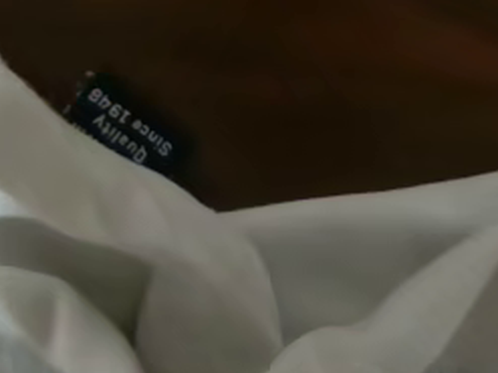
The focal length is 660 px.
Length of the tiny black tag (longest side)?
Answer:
About 1.6 centimetres.
